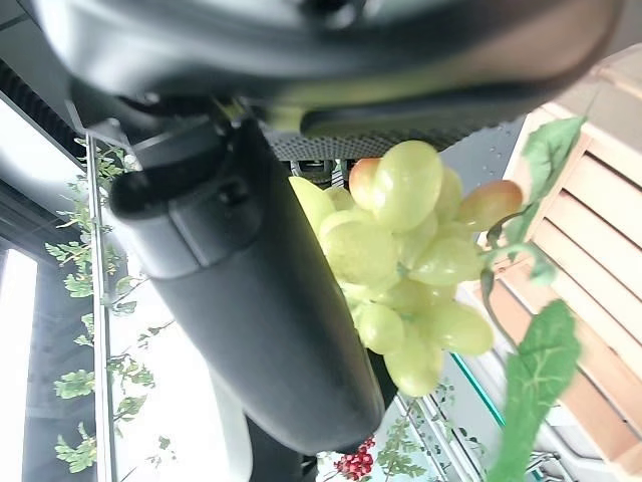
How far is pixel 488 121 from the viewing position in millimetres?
57

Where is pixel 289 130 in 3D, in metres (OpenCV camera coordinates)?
(-0.006, -0.024, 0.061)

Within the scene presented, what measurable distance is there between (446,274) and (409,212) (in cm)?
3.4

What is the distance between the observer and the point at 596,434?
18.05 inches

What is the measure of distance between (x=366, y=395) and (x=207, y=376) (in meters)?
0.094

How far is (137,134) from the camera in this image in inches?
1.95

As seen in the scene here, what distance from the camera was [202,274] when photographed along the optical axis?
0.050 metres

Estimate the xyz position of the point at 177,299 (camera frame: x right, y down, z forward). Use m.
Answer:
(-0.025, 0.009, 0.054)

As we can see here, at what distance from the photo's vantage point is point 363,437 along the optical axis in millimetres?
80

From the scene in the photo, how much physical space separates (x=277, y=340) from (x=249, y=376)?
0.011 m

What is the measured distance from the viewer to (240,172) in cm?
5.0

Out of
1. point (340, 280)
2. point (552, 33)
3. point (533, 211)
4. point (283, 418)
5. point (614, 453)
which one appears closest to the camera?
point (552, 33)

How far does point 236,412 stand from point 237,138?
0.428 ft

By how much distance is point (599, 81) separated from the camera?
268 mm

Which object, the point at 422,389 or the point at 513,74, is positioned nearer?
the point at 513,74

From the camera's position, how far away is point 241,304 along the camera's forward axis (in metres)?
0.054

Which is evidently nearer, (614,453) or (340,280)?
(340,280)
